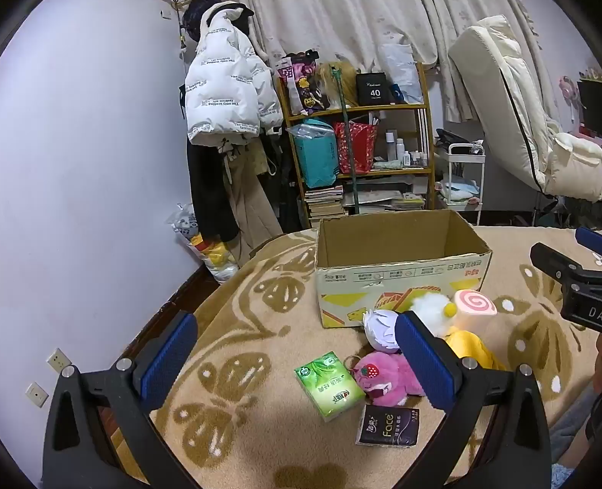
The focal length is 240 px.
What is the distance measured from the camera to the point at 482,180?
81.0 centimetres

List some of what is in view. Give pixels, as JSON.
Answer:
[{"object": "open cardboard box", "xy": [399, 263]}]

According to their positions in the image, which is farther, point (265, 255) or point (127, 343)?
point (127, 343)

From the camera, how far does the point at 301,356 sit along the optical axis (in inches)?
11.96

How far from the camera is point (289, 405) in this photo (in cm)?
23.9

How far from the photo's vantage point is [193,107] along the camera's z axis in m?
0.67

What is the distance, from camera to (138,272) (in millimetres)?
895

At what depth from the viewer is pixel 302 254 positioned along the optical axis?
0.55 meters

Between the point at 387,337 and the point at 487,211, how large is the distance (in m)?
1.56

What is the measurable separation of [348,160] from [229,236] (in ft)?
2.24

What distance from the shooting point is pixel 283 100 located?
0.96 metres

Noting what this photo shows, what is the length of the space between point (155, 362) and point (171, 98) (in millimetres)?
1408

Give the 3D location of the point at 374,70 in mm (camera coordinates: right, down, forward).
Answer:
(376, -878, 906)

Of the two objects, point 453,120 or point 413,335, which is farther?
point 453,120

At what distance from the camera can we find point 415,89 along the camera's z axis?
2.727 feet

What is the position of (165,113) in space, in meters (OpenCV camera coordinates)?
(-0.714, -0.696, 0.953)

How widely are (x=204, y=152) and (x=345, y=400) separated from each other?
104.0 centimetres
